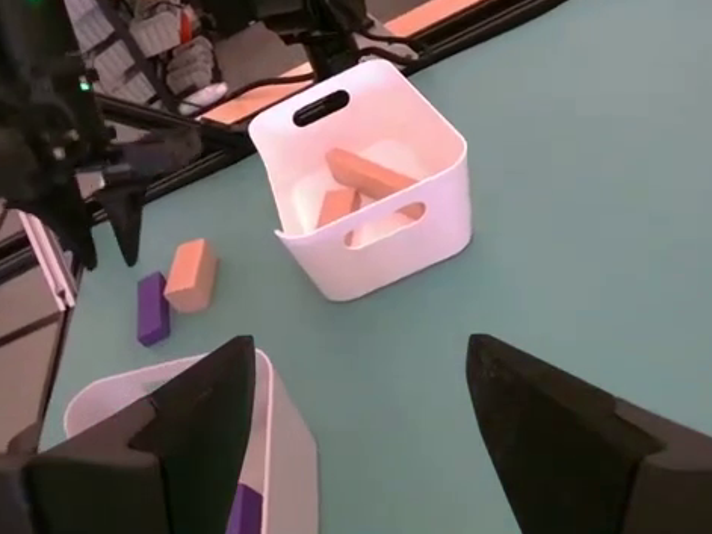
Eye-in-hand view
Q1. how much further is pixel column 58, row 388 than pixel column 640, row 288 from the cam
Report lengths in millimeters. Tell me briefly.
A1. Pixel column 58, row 388 is 101 millimeters farther back.

Q2. What's the distance to the white tray @ column 404, row 241 from the camera position in millimeters? Tell me briefly.
A2. Approximately 333 millimeters.

Q3. What's the camera depth reading for pixel column 2, row 50 in millimeters? Tell me briefly.
A3. 276 millimeters.

Q4. Can you see whether pixel column 628, row 397 or pixel column 608, row 174 is farther from the camera? Tell me briefly.
A4. pixel column 608, row 174

Q5. I'd like the distance from the camera to pixel column 499, row 460. Report lengths in millimeters. Tell me briefly.
A5. Roughly 93 millimeters.

Q6. How far away does pixel column 244, row 90 sit from the point where this was shot in millimeters? Tell me briefly.
A6. 677 millimeters, roughly.

